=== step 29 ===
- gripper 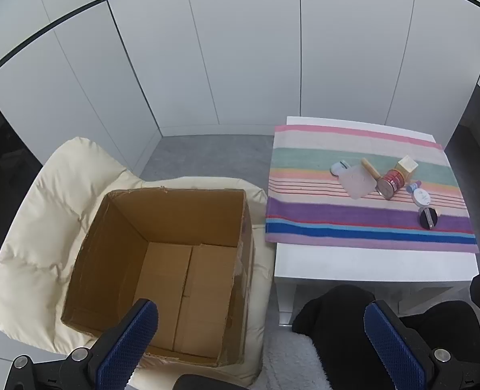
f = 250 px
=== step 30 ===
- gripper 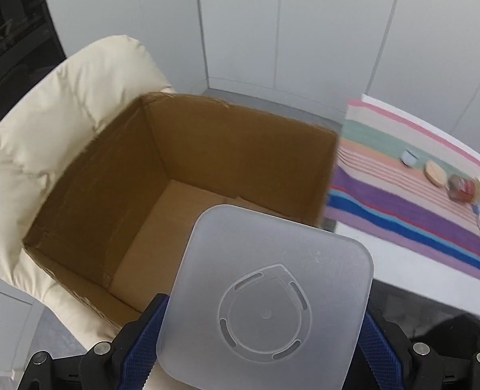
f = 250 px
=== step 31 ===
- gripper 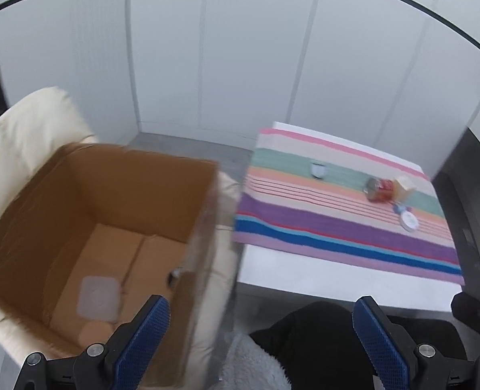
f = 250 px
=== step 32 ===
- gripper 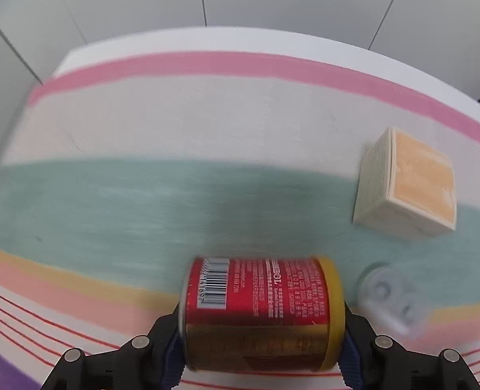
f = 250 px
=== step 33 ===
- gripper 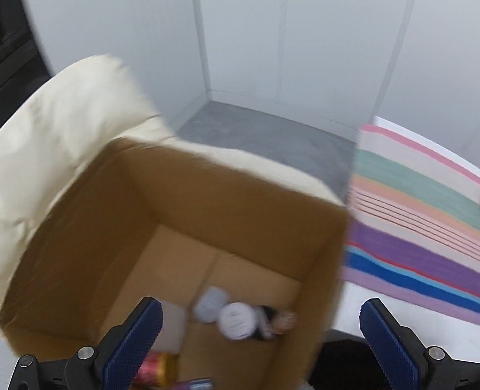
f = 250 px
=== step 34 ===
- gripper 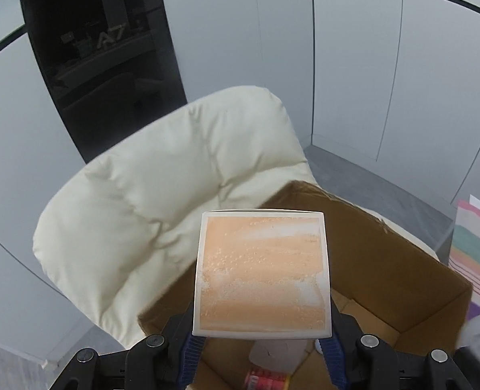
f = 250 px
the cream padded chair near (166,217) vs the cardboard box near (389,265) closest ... The cardboard box
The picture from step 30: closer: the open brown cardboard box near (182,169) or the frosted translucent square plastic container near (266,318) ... The frosted translucent square plastic container
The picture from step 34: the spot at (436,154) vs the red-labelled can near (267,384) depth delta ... 23.7 in
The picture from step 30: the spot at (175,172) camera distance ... 18.8 in
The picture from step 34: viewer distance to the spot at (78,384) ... 1.8 in
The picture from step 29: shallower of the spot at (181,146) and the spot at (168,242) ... The spot at (168,242)
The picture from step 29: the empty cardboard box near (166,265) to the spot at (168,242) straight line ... 2.4 in
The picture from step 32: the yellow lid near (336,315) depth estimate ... 3.1 in
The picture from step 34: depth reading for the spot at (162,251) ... 15.9 in
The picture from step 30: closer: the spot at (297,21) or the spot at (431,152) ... The spot at (431,152)
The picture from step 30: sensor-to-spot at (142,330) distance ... 3.1 in
